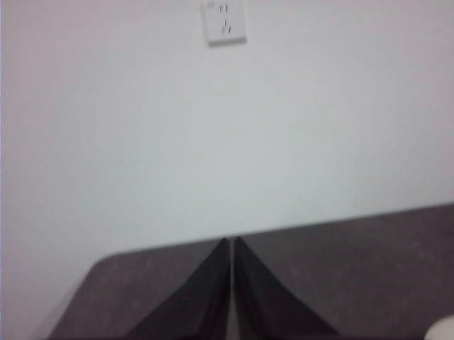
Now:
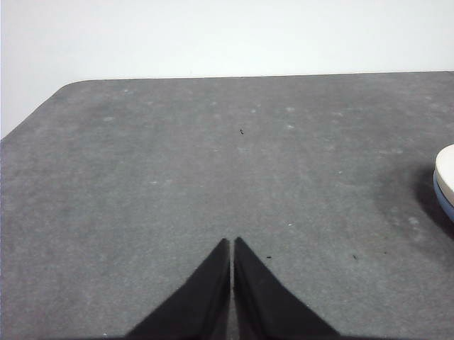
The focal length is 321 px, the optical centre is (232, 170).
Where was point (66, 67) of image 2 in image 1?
[97, 246]
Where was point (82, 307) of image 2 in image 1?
out of view
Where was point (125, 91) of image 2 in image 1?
[149, 264]
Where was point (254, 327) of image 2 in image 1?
on the gripper
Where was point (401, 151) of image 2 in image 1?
[398, 320]
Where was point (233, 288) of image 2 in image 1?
on the gripper
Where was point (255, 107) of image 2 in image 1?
hidden
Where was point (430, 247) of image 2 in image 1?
out of view
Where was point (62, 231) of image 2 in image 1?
out of view
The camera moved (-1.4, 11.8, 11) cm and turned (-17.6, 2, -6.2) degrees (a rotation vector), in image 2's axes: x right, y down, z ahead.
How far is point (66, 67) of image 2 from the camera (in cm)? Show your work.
Match in image 1: (97, 246)
Lens distortion: small
Corrected for the turn = (97, 246) rotated by (17.6, -2, 6.2) degrees = (84, 131)
Disparity in y = 131 - 67 = 64 px
Pixels from centre = 131 - 170 = -39 px
Depth = (focal length * move down - pixels from centre * move ahead) / disparity = (321 * 11.8 - (-39) * 11) / 64 = (3787.8 - (-429)) / 64 = 4216.8 / 64 = 65.9 cm
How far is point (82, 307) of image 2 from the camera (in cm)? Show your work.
Match in image 1: out of view, so can't triangulate
Depth ~ 23.4 cm
